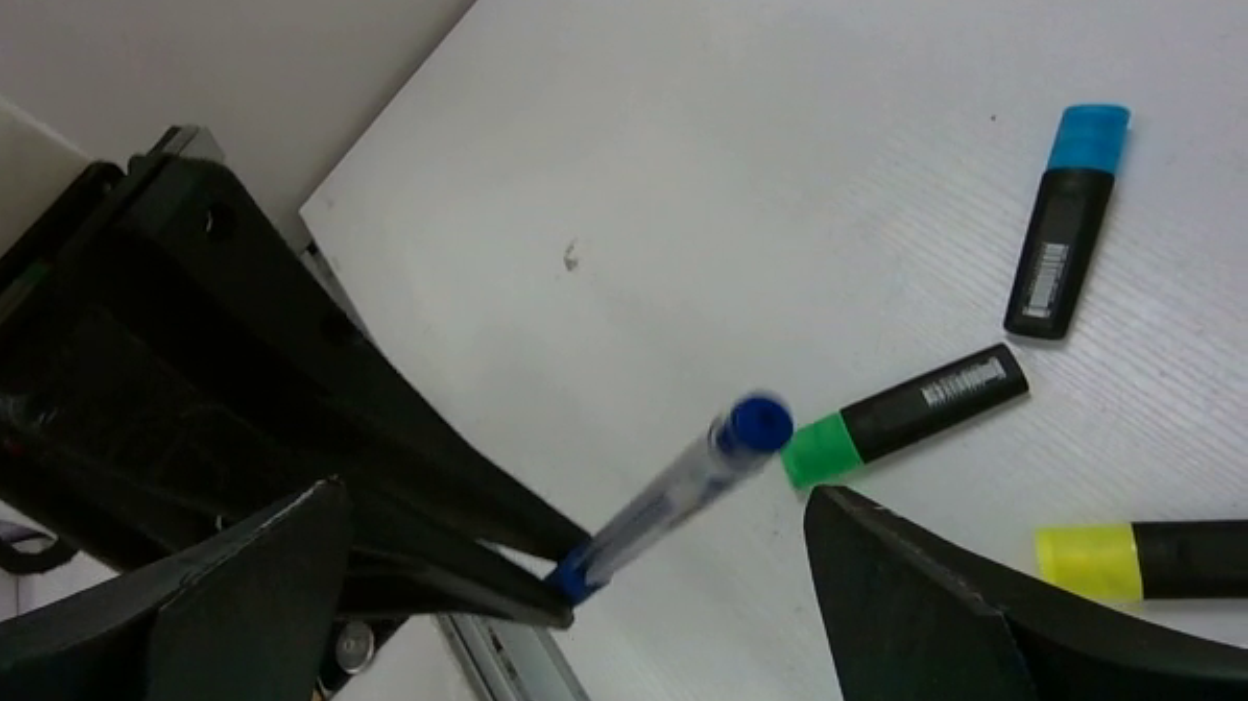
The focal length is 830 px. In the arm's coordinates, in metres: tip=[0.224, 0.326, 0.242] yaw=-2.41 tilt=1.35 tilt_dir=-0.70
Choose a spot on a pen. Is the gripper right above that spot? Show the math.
Pen: at (675, 485)
Going straight down, the gripper lands at: (894, 656)
Gap right in the image ~ 0.025 m (measured parallel to the ground, though from here the point appears left of the landing spot)
Gap up in the image ~ -0.004 m
Image right, in the arm's axes = (cos(yaw), sin(yaw)) = (cos(-2.41), sin(-2.41)) = (-0.744, -0.668)
Image up, in the arm's axes = (-sin(yaw), cos(yaw)) = (0.668, -0.744)
Move = gap right * image right + gap up * image up = 0.025 * (-0.744, -0.668) + (-0.004) * (0.668, -0.744) = (-0.021, -0.014) m
Target = tip + move = (0.224, 0.326) + (-0.021, -0.014) = (0.203, 0.312) m
Distance to move = sqrt((-0.021)**2 + (-0.014)**2) = 0.025 m
Lined up (within 0.02 m)? 0.025 >= 0.02, so no
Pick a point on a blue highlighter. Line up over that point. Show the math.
Blue highlighter: at (1065, 226)
Going straight down, the gripper lands at: (894, 656)
Gap right in the image ~ 0.101 m
Gap up in the image ~ 0.162 m
Image right, in the arm's axes = (cos(yaw), sin(yaw)) = (cos(-2.41), sin(-2.41)) = (-0.744, -0.668)
Image up, in the arm's axes = (-sin(yaw), cos(yaw)) = (0.668, -0.744)
Move = gap right * image right + gap up * image up = 0.101 * (-0.744, -0.668) + 0.162 * (0.668, -0.744) = (0.033, -0.188) m
Target = tip + move = (0.224, 0.326) + (0.033, -0.188) = (0.257, 0.138) m
Distance to move = sqrt(0.033**2 + (-0.188)**2) = 0.191 m
Lined up before moving (within 0.02 m)? 0.191 >= 0.02, so no
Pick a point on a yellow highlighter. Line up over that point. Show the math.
Yellow highlighter: at (1144, 558)
Going straight down, the gripper lands at: (894, 656)
Gap right in the image ~ 0.094 m
Gap up in the image ~ 0.023 m
Image right, in the arm's axes = (cos(yaw), sin(yaw)) = (cos(-2.41), sin(-2.41)) = (-0.744, -0.668)
Image up, in the arm's axes = (-sin(yaw), cos(yaw)) = (0.668, -0.744)
Move = gap right * image right + gap up * image up = 0.094 * (-0.744, -0.668) + 0.023 * (0.668, -0.744) = (-0.055, -0.080) m
Target = tip + move = (0.224, 0.326) + (-0.055, -0.080) = (0.169, 0.246) m
Distance to move = sqrt((-0.055)**2 + (-0.080)**2) = 0.097 m
Lined up before moving (within 0.02 m)? 0.097 >= 0.02, so no
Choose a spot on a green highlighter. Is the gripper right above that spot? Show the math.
Green highlighter: at (913, 418)
Going straight down, the gripper lands at: (894, 656)
Gap right in the image ~ 0.027 m
Gap up in the image ~ 0.093 m
Image right, in the arm's axes = (cos(yaw), sin(yaw)) = (cos(-2.41), sin(-2.41)) = (-0.744, -0.668)
Image up, in the arm's axes = (-sin(yaw), cos(yaw)) = (0.668, -0.744)
Move = gap right * image right + gap up * image up = 0.027 * (-0.744, -0.668) + 0.093 * (0.668, -0.744) = (0.042, -0.087) m
Target = tip + move = (0.224, 0.326) + (0.042, -0.087) = (0.266, 0.239) m
Distance to move = sqrt(0.042**2 + (-0.087)**2) = 0.097 m
Lined up (within 0.02 m)? 0.097 >= 0.02, so no
